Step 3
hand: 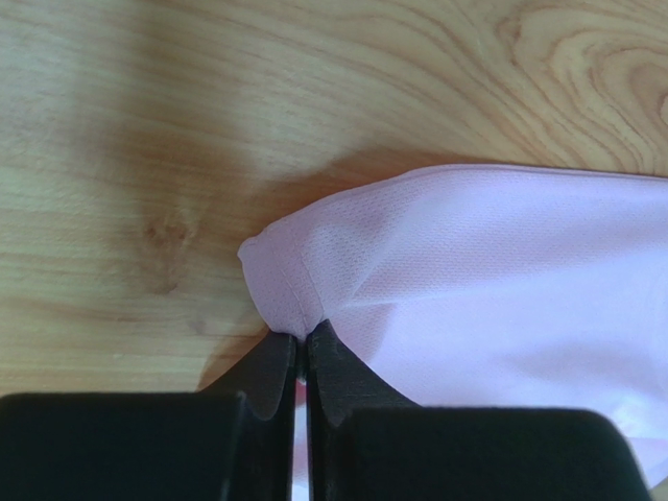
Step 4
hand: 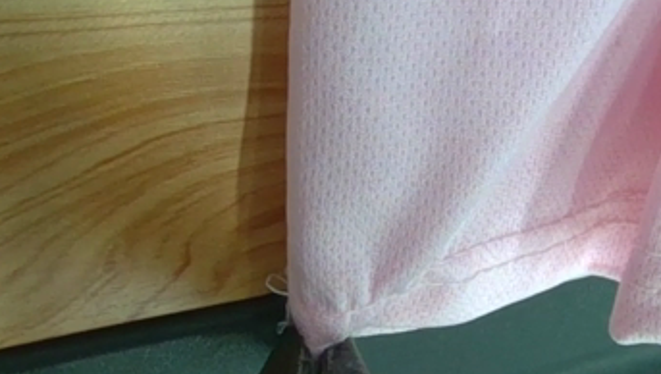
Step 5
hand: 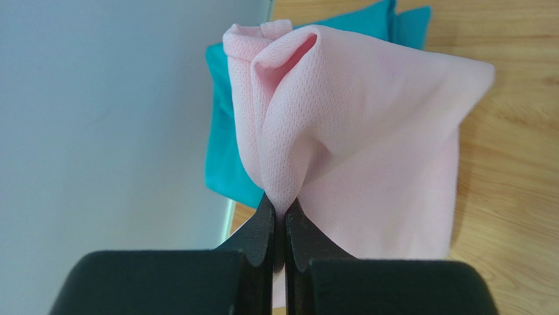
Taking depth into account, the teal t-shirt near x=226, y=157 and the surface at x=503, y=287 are 0.32 m apart.
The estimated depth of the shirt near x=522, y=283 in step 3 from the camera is 0.18 m.
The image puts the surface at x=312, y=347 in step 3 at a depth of 0.10 m.
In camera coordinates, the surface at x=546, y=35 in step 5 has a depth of 0.25 m.
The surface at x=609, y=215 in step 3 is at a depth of 0.18 m.
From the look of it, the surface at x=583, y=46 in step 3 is 0.14 m from the camera.
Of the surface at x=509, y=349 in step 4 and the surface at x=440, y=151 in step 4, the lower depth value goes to the surface at x=440, y=151 in step 4.
